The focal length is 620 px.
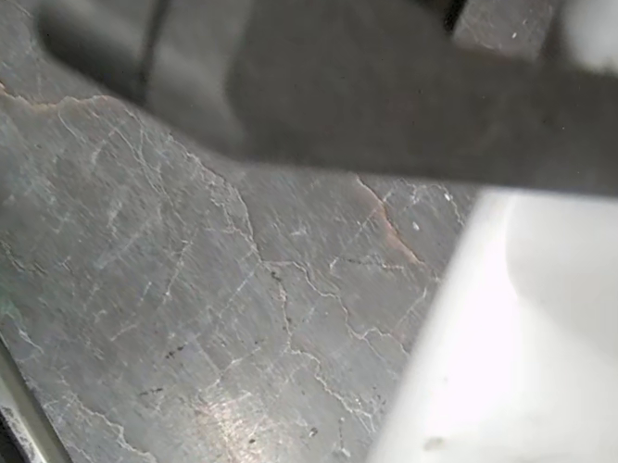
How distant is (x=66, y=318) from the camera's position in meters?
0.322

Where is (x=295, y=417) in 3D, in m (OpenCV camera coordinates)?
(-0.006, 0.080, 0.284)

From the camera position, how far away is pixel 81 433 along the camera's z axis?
310 mm

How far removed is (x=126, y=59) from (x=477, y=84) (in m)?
0.027

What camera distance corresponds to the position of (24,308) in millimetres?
329

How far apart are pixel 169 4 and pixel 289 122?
0.036ft

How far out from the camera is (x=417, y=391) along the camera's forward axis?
7.8 centimetres

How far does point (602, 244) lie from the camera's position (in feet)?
0.217

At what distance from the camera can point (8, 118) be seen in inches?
13.63

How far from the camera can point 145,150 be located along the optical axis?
325mm

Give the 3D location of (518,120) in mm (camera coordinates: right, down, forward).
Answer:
(18, -9, 52)

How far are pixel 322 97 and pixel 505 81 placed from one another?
0.015 meters

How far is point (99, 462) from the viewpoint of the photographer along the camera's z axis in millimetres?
305

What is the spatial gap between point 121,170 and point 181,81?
28.4cm

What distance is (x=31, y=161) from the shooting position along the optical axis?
340 mm

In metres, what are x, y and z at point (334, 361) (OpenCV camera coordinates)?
(0.012, 0.056, 0.283)
